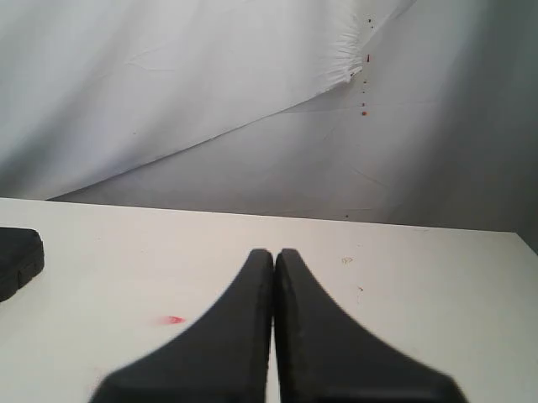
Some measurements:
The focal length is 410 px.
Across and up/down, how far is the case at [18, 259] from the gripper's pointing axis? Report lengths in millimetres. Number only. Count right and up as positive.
[-277, -168]
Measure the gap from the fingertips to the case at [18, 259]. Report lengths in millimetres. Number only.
450
